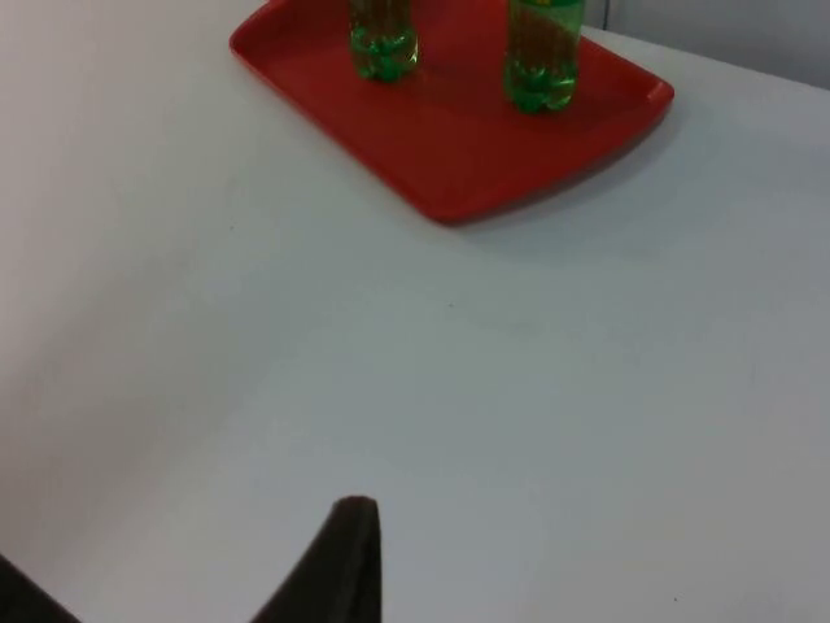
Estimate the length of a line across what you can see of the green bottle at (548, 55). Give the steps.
True size ≈ 5.6 cm
Edge pixels: (507, 53), (575, 57)
Size in the image = sqrt((575 - 507)^2 + (57 - 53)^2) = 68 px
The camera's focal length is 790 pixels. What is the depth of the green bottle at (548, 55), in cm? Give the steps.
Distance = focal length * true size / size in the image = 790 * 5.6 / 68 = 65.1 cm
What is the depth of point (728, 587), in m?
0.395
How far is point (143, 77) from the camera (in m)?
0.756
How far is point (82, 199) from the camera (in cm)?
63.8
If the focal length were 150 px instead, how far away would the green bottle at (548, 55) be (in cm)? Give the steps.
Distance = focal length * true size / size in the image = 150 * 5.6 / 68 = 12.4 cm
